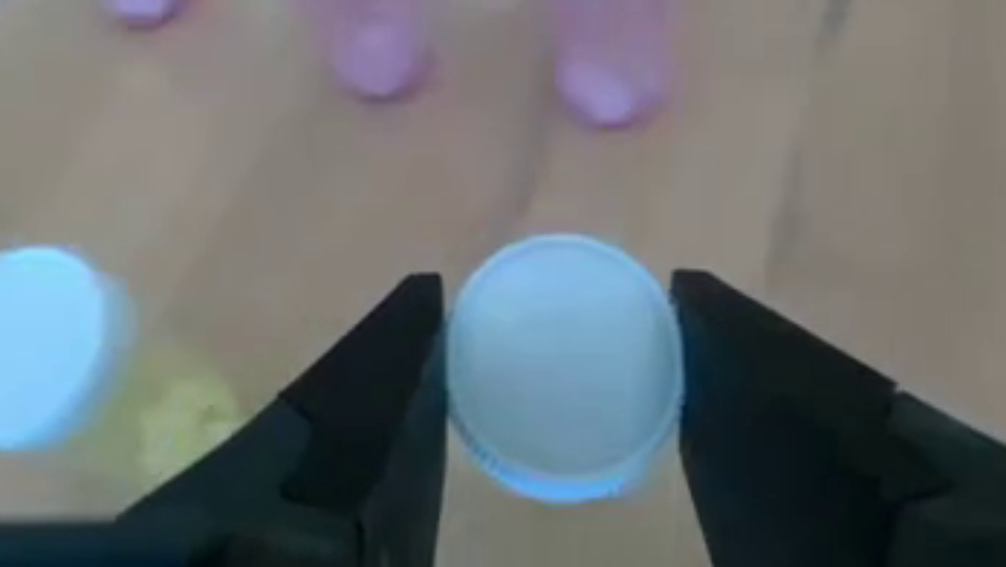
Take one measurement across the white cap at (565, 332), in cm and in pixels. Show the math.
Real size ≈ 2.7 cm
Edge pixels: (565, 235), (565, 501)
Size in the image = 501 − 235 = 266 px
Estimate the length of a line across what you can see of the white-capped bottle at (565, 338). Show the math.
Real size ≈ 2.7 cm
Edge pixels: (565, 235), (565, 501)
Size in the image = 501 − 235 = 266 px
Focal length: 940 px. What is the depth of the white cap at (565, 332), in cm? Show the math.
Distance from the camera = focal length × real size / size in the image = 940 × 2.7 / 266 = 9.5 cm
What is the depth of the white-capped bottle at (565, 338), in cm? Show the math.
Distance from the camera = focal length × real size / size in the image = 940 × 2.7 / 266 = 9.5 cm
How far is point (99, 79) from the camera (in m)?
0.222
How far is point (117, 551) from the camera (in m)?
0.034
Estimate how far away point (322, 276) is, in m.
0.192
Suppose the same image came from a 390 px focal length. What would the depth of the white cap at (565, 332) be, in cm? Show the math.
Distance from the camera = focal length × real size / size in the image = 390 × 2.7 / 266 = 4.0 cm
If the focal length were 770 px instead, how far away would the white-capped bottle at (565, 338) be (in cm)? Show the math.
Distance from the camera = focal length × real size / size in the image = 770 × 2.7 / 266 = 7.8 cm
